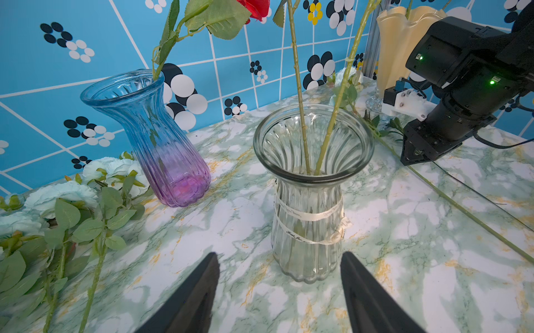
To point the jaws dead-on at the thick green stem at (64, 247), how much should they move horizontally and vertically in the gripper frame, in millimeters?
It's 354 millimeters to the left and 181 millimeters down.
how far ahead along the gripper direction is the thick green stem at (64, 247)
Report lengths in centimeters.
I'd say 15.1 centimeters.
